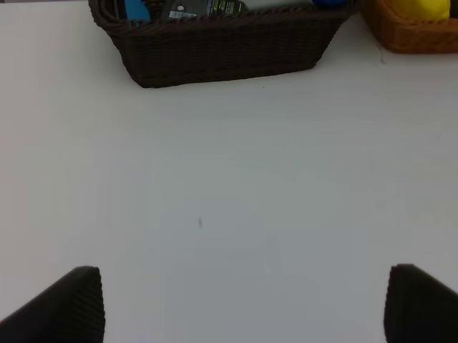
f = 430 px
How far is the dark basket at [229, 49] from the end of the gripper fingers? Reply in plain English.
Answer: About 16.4 in straight-line.
